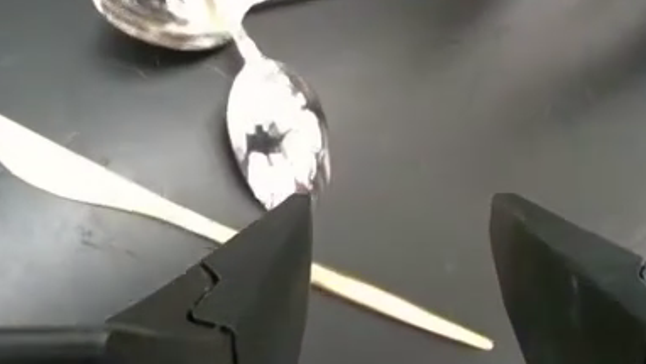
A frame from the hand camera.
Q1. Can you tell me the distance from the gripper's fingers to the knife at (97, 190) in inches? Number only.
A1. 5.5

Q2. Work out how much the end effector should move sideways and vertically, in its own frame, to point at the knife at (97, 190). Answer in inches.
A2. left: 4.1; down: 1.4

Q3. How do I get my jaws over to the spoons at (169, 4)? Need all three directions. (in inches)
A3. left: 3.2; up: 1.1; forward: 4.5

